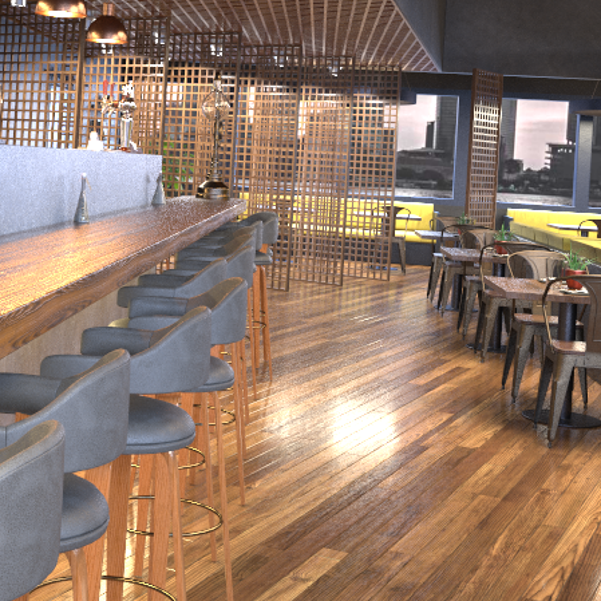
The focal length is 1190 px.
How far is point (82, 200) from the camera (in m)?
4.912
